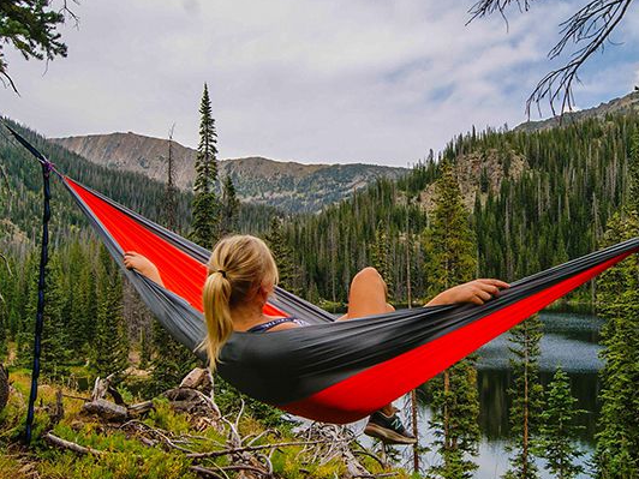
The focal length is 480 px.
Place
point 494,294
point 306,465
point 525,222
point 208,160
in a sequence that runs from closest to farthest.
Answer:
point 494,294 < point 306,465 < point 208,160 < point 525,222

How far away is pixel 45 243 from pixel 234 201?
51.3 ft

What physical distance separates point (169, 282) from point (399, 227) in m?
59.7

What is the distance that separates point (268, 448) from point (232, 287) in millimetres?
1619

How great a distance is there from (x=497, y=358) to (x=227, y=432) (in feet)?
77.5

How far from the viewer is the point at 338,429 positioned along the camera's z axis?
380 centimetres

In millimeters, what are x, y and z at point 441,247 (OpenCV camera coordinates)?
(3581, 246, 13841)

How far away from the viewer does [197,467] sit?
8.81 feet

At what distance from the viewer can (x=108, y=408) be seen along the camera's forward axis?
346 centimetres

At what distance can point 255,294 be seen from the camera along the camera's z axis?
6.05 ft

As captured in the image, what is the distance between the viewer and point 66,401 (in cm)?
410

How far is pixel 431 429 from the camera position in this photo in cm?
1516

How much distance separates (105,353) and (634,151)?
138 ft

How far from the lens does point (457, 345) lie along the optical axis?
1928mm

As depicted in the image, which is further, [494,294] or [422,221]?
[422,221]

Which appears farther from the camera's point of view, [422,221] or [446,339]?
[422,221]

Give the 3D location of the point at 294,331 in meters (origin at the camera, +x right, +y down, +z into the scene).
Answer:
(-0.08, 0.33, 1.74)

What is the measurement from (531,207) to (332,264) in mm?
30714

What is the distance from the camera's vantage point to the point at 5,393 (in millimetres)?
3368

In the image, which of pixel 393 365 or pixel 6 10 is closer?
pixel 393 365

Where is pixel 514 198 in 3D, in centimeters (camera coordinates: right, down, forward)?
(2704, -566, 6442)

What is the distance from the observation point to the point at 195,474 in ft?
8.68

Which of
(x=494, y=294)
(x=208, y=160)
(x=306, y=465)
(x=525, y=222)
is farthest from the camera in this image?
(x=525, y=222)
